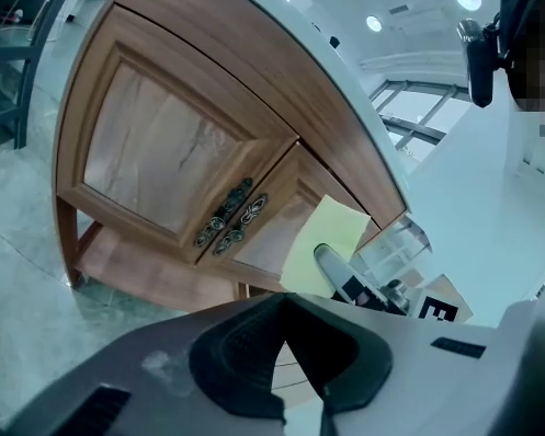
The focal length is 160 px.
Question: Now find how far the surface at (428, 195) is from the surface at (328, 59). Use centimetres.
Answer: 272.8 centimetres.

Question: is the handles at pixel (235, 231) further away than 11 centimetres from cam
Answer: Yes.

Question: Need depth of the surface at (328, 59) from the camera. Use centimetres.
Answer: 13.0 centimetres.

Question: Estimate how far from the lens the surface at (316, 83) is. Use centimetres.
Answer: 14.8 centimetres.

